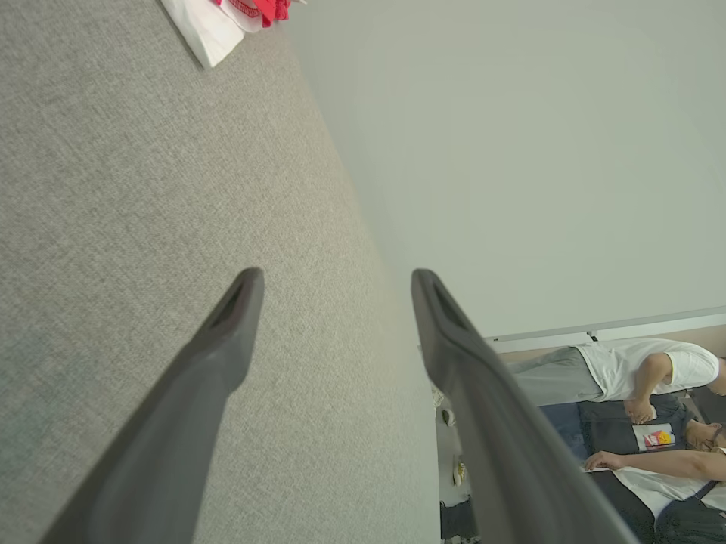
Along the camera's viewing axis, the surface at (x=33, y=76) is 110 millimetres out.
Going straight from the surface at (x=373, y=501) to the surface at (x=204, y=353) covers 310 millimetres.
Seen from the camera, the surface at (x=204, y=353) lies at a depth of 73 millimetres.
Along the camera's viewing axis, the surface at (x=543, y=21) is 580 millimetres out.
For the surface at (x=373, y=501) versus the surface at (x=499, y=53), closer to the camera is the surface at (x=373, y=501).
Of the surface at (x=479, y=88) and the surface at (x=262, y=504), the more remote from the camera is the surface at (x=479, y=88).
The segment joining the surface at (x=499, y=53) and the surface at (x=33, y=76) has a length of 673 millimetres.
